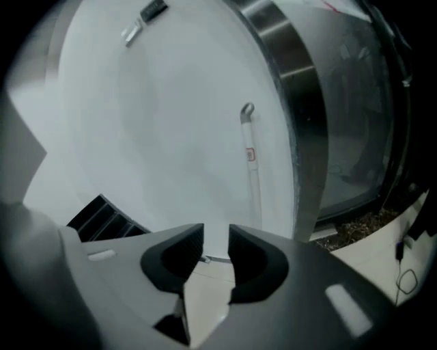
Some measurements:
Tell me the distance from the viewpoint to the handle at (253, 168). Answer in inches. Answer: about 10.6 inches
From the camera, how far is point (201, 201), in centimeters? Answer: about 38.7 centimeters
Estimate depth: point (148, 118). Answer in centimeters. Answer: about 26.1 centimeters
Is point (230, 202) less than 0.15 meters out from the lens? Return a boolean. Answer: false
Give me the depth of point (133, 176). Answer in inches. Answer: about 17.1 inches
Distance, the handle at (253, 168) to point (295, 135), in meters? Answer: about 0.132 meters
